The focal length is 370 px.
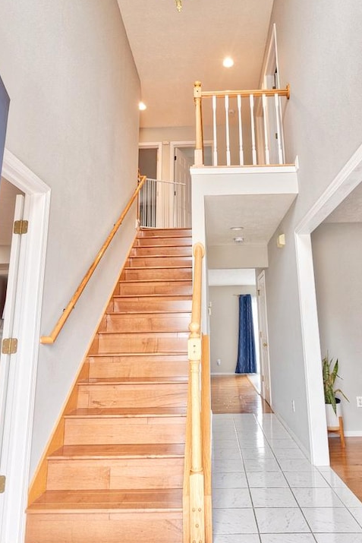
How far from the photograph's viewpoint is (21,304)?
7.36ft

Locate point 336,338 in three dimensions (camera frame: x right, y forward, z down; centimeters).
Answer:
(181, 419, 77)

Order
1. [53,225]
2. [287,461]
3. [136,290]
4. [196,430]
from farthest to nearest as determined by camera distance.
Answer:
1. [136,290]
2. [287,461]
3. [53,225]
4. [196,430]

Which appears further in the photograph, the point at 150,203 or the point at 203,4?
the point at 150,203

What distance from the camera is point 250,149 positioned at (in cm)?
727

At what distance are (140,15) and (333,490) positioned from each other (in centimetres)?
541

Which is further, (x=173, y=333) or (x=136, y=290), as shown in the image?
(x=136, y=290)

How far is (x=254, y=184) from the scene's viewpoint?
3480mm

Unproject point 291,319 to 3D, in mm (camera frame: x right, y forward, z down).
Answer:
(1175, 3842, 501)

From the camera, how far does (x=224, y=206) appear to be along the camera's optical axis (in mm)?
3833

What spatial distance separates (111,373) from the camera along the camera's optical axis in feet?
10.2

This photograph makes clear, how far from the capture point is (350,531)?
2.07 m

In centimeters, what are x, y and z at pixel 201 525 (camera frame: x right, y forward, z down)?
(11, 191, 128)

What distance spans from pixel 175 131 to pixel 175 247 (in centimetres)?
337

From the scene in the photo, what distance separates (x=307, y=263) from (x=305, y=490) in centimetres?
187

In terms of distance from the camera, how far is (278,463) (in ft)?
10.4

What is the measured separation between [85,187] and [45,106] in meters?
0.87

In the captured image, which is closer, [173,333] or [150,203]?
[173,333]

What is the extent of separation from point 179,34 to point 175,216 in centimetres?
298

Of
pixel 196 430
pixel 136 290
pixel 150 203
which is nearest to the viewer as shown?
pixel 196 430

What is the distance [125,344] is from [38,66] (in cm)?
223

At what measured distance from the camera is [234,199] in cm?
361

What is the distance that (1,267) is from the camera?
5887 millimetres
